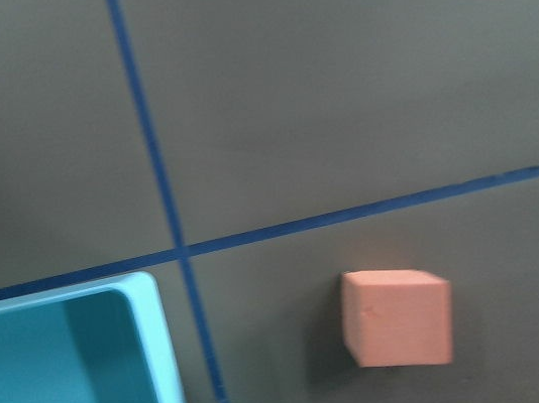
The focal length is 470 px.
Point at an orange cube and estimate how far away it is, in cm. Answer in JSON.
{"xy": [396, 308], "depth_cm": 30.1}
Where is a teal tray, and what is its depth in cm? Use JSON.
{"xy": [60, 379], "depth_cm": 37.2}
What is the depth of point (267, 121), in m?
0.358
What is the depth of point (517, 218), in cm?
35.8
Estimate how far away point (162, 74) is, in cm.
35.7
